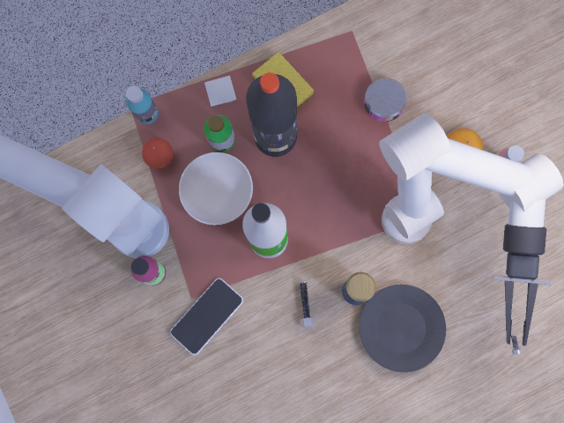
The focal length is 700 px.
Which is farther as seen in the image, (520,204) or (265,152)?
(265,152)

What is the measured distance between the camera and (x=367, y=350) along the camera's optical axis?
1346mm

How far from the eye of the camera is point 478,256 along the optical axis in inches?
54.83

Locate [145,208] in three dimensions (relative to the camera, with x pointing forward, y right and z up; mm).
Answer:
(1276, -247, 6)

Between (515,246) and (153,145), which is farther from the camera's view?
(153,145)

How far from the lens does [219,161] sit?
141.6 centimetres

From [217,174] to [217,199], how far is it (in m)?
0.053

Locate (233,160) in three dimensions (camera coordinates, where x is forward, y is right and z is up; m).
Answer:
(1.404, -0.096, 0.101)

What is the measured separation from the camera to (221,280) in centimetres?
138.6

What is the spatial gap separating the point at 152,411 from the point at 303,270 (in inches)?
15.67

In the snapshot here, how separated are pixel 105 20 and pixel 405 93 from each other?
4.669ft

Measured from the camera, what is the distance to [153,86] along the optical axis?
241.4 cm

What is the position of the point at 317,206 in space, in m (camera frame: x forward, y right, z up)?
(1.417, 0.072, 0.010)

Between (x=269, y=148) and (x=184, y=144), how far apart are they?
188 mm

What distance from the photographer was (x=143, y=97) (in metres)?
1.360

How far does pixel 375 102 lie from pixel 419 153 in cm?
39.5

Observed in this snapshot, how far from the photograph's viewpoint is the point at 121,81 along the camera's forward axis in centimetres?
242.0

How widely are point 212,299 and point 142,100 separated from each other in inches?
16.17

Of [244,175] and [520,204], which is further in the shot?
[244,175]

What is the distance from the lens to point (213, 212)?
141.2 cm

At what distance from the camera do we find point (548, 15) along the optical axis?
1481 mm
